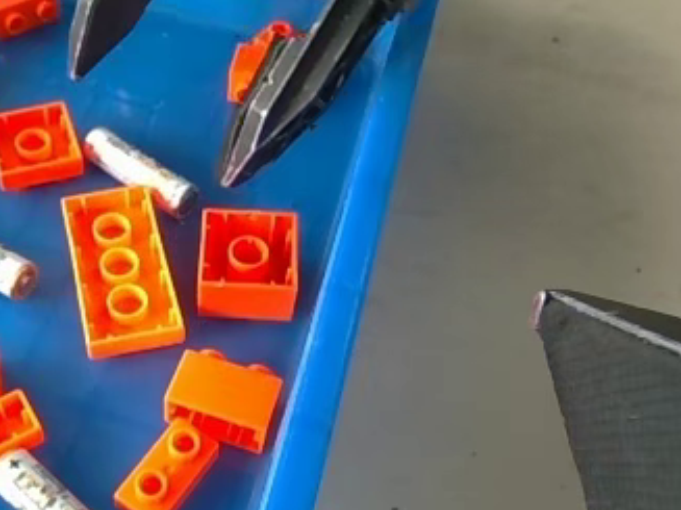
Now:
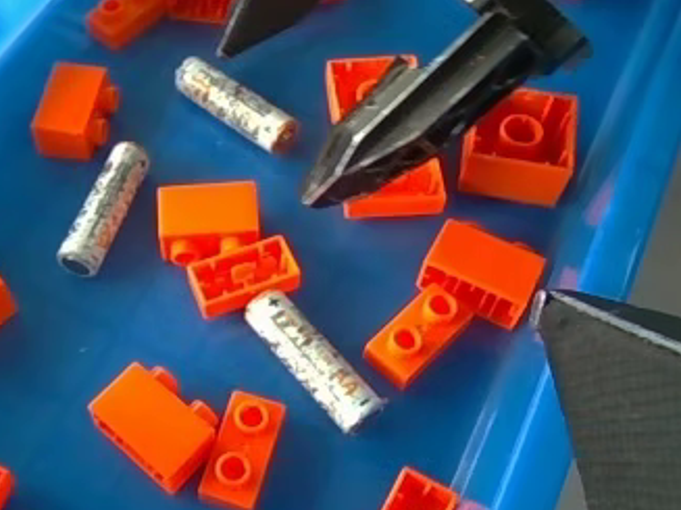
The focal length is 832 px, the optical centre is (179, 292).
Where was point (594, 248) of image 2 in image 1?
[305, 378]
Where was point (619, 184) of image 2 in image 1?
[320, 312]
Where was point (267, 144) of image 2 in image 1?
[6, 290]
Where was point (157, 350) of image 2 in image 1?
out of view
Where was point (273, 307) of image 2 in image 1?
[15, 469]
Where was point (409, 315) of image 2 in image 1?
[154, 456]
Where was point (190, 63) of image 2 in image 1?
out of view
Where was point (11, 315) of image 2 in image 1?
out of view
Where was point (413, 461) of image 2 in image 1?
out of view
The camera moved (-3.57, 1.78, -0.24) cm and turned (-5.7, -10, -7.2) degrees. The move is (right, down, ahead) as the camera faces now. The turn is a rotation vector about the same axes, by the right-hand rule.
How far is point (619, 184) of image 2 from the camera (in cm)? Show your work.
In image 1: (320, 312)
Lens distortion: small
Without the rotation = (320, 312) rotated by (5.7, 10, 7.2) degrees = (477, 256)
Disparity in x = 477 - 619 = -142 px
Pixels from centre = 477 - 179 = 298 px
Depth = (focal length · move right - pixels from centre · move ahead) / disparity = (832 · (-3.57) - 298 · (-0.24)) / (-142) = (-2970.24 - (-71.52)) / (-142) = -2898.72 / (-142) = 20.4 cm
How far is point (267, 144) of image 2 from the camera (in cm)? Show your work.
In image 1: (6, 290)
Lens distortion: small
Without the rotation = (6, 290) rotated by (5.7, 10, 7.2) degrees = (160, 195)
Disparity in x = 160 - 267 = -107 px
Pixels from centre = 160 - 179 = -19 px
Depth = (focal length · move right - pixels from centre · move ahead) / disparity = (832 · (-3.57) - (-19) · (-0.24)) / (-107) = (-2970.24 - 4.56) / (-107) = -2974.8 / (-107) = 27.8 cm
